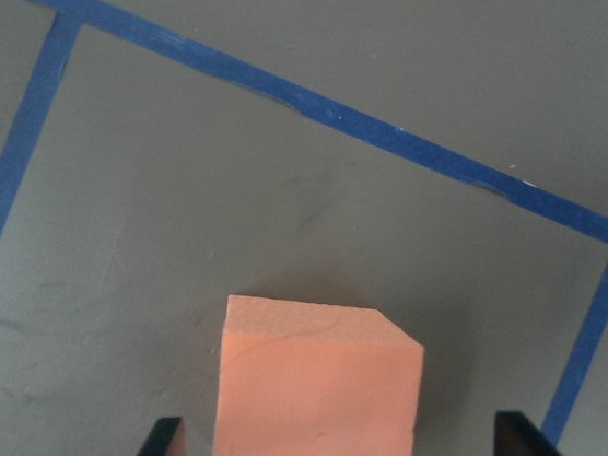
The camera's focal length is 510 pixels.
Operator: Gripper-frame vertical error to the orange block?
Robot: up: 0.8 inches
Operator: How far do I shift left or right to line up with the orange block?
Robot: left: 0.2 inches
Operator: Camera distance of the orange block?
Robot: 5.6 inches
